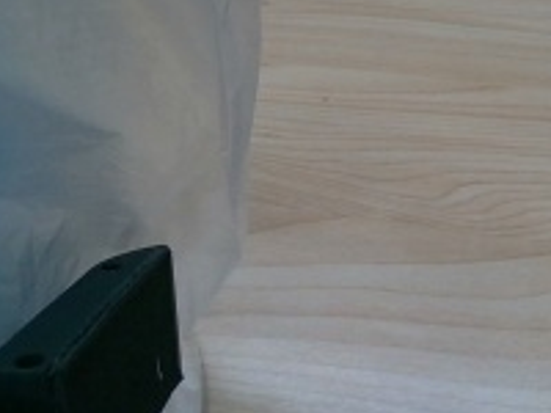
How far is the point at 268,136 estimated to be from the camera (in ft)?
0.847

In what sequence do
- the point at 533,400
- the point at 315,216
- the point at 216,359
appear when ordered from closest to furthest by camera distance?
1. the point at 533,400
2. the point at 216,359
3. the point at 315,216

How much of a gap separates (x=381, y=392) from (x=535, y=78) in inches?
6.97

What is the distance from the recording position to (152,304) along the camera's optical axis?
0.090 meters

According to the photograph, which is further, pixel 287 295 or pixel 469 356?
pixel 287 295

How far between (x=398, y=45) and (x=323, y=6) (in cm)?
5.7

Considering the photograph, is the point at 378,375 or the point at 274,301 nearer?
the point at 378,375

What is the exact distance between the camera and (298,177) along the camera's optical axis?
0.237 metres

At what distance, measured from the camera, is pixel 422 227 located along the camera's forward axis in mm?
212

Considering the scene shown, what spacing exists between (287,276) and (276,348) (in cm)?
2.8

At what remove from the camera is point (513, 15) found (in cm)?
31.1

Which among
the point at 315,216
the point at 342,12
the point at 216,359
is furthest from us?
the point at 342,12

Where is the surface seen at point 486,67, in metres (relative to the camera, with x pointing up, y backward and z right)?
(0.067, -0.279, 0.101)

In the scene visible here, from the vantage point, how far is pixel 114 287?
8.4cm

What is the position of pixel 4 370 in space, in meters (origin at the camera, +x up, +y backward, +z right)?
(-0.017, -0.066, -0.028)

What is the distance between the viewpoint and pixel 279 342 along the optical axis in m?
0.185

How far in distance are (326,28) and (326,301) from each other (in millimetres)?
177

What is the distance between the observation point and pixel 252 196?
233 mm

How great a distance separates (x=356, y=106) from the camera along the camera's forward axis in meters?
0.268

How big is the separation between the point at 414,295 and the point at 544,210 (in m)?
0.063

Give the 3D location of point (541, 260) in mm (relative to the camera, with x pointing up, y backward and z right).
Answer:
(-18, -194, 91)

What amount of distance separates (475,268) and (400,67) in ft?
0.414

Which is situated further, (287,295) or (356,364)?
(287,295)
